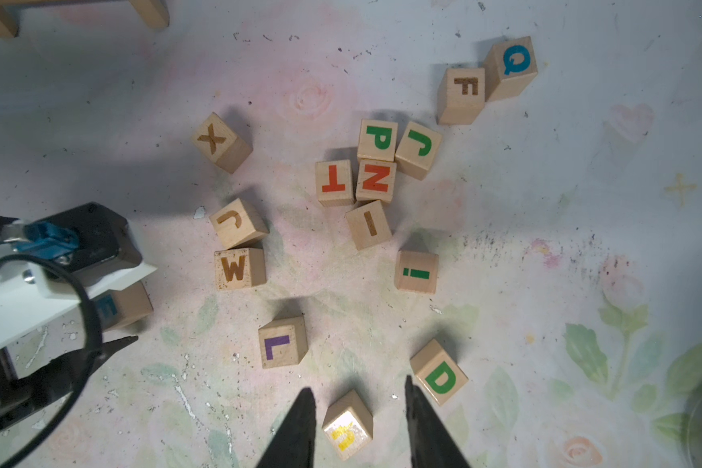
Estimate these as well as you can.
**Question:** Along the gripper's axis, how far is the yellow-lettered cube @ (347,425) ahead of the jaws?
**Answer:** 6.5 cm

